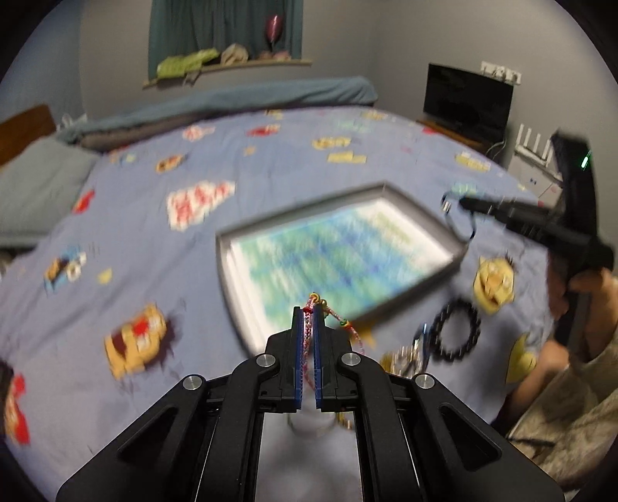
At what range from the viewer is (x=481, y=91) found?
0.933m

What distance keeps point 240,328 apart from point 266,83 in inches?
50.70

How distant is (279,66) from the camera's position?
173.5cm

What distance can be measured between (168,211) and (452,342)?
511mm

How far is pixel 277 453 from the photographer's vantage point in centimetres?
15.6

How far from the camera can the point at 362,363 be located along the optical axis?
0.071 m

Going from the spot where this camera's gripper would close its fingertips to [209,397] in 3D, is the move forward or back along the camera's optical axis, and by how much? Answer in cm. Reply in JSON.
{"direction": "back", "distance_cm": 7.0}

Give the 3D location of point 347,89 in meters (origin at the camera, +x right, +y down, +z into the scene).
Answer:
(0.217, -0.943, 1.098)

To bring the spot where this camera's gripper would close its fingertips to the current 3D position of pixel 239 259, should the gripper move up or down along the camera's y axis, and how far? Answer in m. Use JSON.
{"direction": "up", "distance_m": 0.029}

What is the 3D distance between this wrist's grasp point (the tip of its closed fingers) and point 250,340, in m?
0.106

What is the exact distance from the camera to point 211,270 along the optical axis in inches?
11.74

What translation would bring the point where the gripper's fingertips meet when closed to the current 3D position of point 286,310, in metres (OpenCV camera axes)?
(-0.025, 0.026, 0.126)

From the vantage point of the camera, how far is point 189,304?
0.845ft

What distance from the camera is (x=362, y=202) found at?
1.287 ft

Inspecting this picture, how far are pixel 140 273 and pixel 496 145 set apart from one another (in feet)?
5.764

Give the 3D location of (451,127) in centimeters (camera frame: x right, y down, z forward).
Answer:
(102.4, -92.1, 130.2)

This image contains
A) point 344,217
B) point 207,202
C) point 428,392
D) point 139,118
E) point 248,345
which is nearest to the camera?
point 428,392

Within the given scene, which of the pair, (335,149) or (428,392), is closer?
(428,392)

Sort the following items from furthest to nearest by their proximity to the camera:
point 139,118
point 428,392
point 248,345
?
point 139,118 > point 248,345 > point 428,392

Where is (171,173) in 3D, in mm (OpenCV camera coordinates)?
(-366, -218, 531)

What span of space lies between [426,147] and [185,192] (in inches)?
28.97

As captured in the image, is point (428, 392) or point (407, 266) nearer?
point (428, 392)

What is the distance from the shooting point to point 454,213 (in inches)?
15.44

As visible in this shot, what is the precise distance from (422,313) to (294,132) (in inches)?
28.32

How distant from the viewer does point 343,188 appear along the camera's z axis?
0.449 meters

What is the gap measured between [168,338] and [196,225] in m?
0.207

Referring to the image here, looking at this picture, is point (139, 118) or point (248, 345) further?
point (139, 118)
